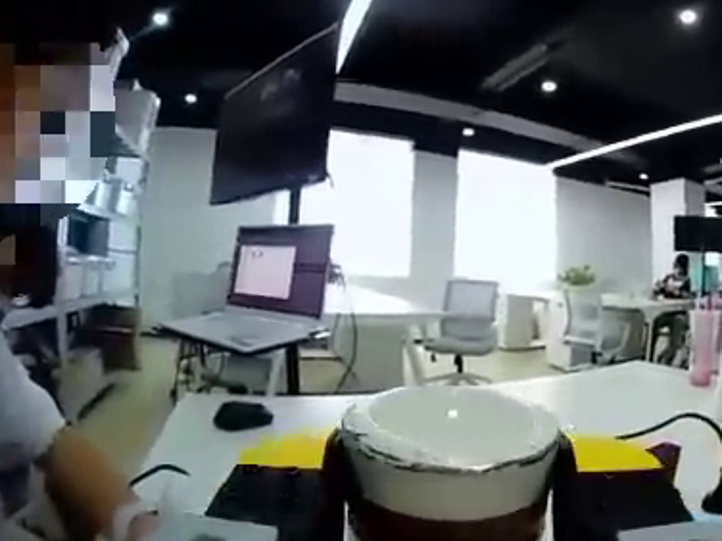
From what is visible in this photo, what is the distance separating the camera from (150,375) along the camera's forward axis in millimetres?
2743

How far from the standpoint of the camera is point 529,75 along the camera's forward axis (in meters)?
3.214

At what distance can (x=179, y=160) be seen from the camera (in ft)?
13.825

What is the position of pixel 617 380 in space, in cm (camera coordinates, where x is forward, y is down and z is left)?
(80.4, 27.6, -59.8)

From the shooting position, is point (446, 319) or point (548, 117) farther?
point (548, 117)

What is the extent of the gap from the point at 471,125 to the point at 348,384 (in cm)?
365.2

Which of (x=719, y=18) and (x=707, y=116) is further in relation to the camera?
(x=707, y=116)

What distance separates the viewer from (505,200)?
493.3 centimetres

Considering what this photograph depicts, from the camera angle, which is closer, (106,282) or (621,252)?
(106,282)

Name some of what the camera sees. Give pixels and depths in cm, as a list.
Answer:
- lid (448, 467): 8.0 cm

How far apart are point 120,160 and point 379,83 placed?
2.473 metres

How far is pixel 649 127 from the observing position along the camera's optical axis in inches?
139.38

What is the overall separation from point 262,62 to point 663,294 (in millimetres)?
4475

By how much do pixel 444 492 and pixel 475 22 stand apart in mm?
3351

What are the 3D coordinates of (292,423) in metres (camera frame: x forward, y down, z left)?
(0.626, 0.247, 0.119)

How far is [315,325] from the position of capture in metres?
0.886

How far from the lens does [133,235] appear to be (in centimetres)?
304.3

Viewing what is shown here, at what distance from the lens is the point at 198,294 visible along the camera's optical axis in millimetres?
2321
